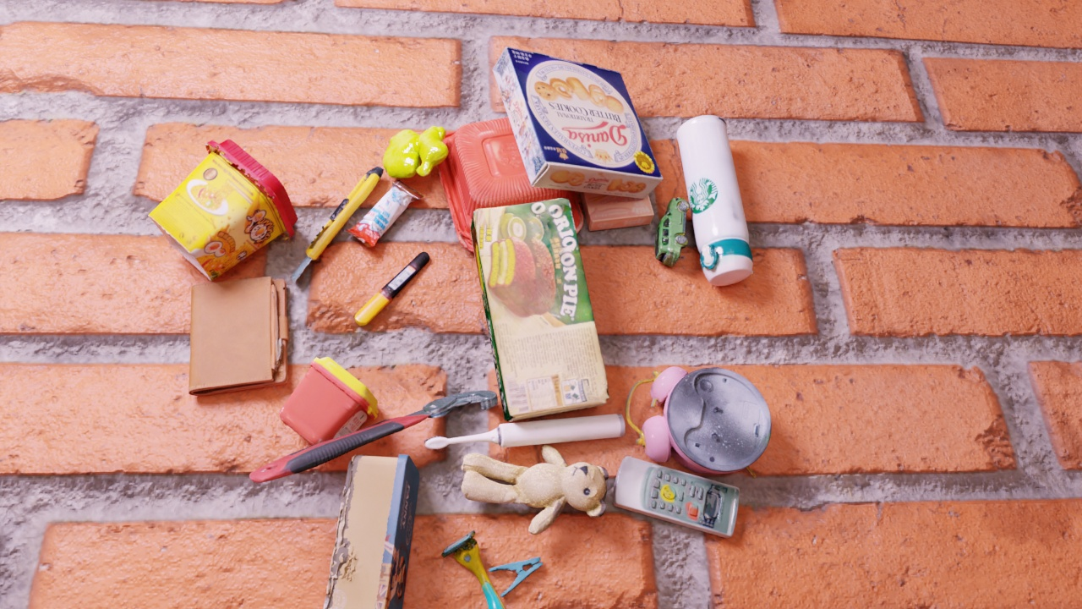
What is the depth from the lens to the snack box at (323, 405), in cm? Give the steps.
Edges: (310, 365), (375, 417)
Actual size parallel to the image plane ≈ 8.9 cm
Size in the image = √((375 - 310)² + (417 - 365)²) = 83 px
Focal length ≈ 780 px
Distance from the camera = focal length × actual size / size in the image = 780 × 8.9 / 83 = 83.6 cm
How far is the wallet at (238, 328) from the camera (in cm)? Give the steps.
Edges: (238, 280), (238, 388)
Actual size parallel to the image plane ≈ 12.2 cm
Size in the image = 388 - 280 = 108 px
Distance from the camera = focal length × actual size / size in the image = 780 × 12.2 / 108 = 88.1 cm
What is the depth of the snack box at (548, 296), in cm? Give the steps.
Edges: (520, 204), (558, 413)
Actual size parallel to the image plane ≈ 24.1 cm
Size in the image = √((558 - 520)² + (413 - 204)²) = 212 px
Distance from the camera = focal length × actual size / size in the image = 780 × 24.1 / 212 = 88.7 cm
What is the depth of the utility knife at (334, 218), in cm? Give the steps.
Edges: (381, 167), (292, 277)
Actual size parallel to the image plane ≈ 17.3 cm
Size in the image = √((381 - 292)² + (277 - 167)²) = 141 px
Distance from the camera = focal length × actual size / size in the image = 780 × 17.3 / 141 = 95.7 cm
